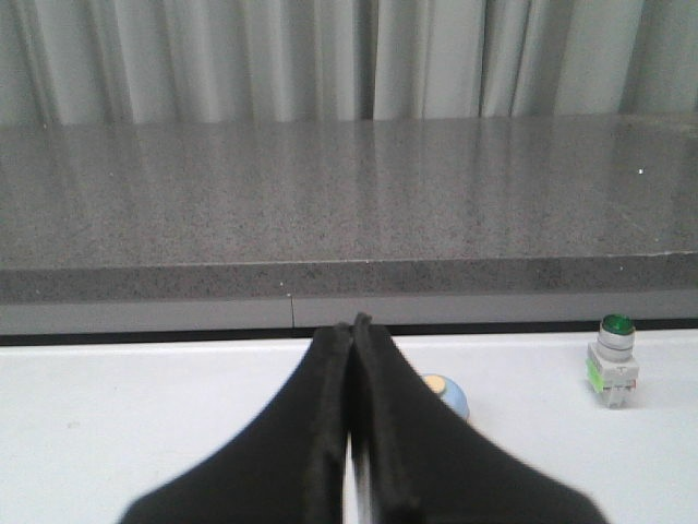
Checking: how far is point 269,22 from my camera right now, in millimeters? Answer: 1042 mm
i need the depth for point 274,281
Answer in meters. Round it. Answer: 0.54 m
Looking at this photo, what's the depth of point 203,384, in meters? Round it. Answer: 0.51 m
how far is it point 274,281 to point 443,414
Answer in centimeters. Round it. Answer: 47 cm
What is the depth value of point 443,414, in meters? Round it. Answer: 0.08 m
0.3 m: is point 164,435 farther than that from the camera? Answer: Yes
